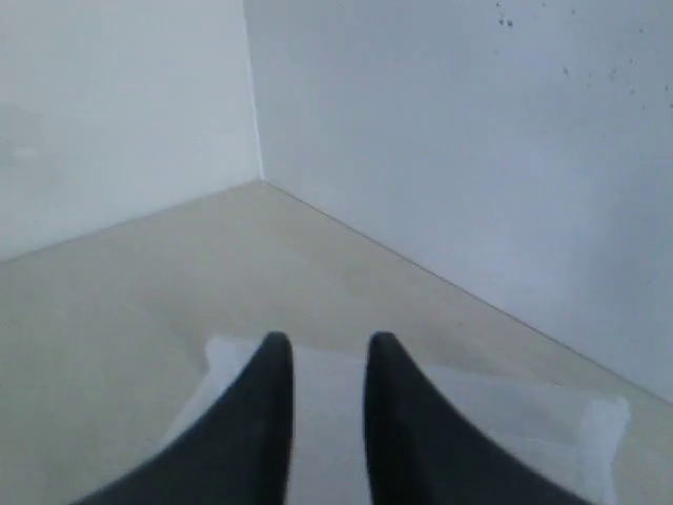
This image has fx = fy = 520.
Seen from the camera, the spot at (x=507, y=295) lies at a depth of 58.8 cm.
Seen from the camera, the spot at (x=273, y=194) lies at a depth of 91.8 cm.
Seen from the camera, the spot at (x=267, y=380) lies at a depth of 9.3 cm.
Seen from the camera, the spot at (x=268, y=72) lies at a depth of 82.3 cm.
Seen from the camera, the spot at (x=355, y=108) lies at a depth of 68.7 cm.
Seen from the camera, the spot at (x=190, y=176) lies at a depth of 87.9 cm.
